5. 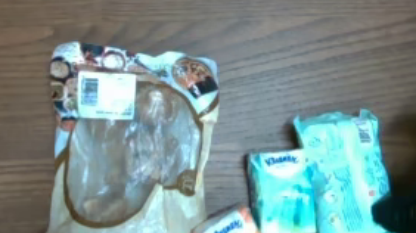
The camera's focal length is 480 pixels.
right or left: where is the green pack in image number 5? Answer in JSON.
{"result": "right"}
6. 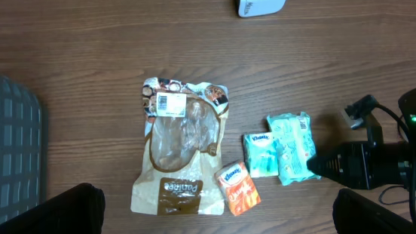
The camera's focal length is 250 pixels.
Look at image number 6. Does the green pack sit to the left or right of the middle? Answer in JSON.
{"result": "right"}
